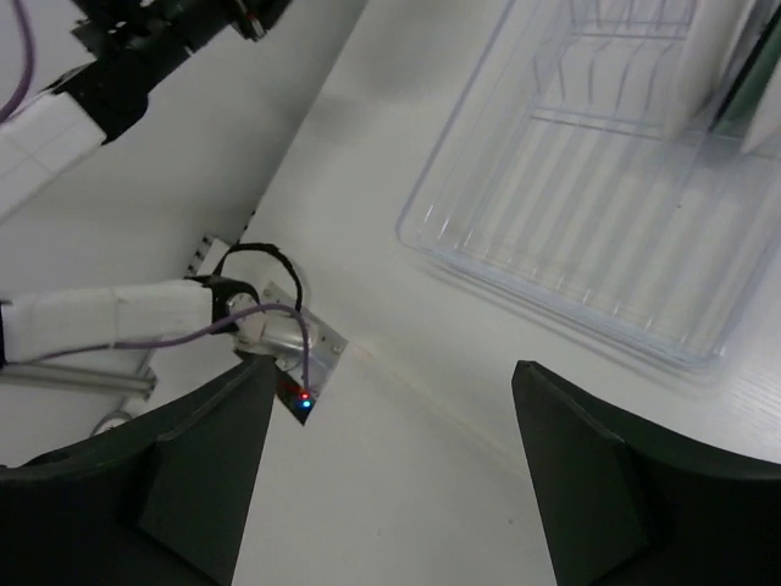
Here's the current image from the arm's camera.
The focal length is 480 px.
Which way is the dish rack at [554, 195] from the fingertips, left or right, and how far? Round it.
right: 0.17 metres
How far forward must the end effector still travel before its fingertips come level with the dish rack? Round it.
about 0.34 metres
